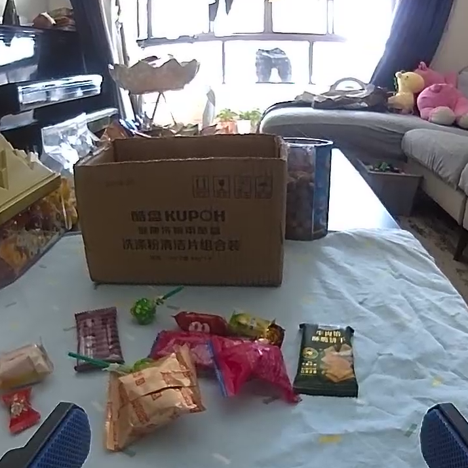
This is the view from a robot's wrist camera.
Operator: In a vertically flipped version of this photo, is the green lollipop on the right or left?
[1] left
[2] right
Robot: [1] left
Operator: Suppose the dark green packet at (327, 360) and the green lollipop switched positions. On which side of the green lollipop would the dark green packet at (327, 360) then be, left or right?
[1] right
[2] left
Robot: [2] left
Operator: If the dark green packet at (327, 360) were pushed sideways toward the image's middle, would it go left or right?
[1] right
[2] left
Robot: [2] left
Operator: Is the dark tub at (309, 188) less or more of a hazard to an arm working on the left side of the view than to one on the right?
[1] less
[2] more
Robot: [1] less
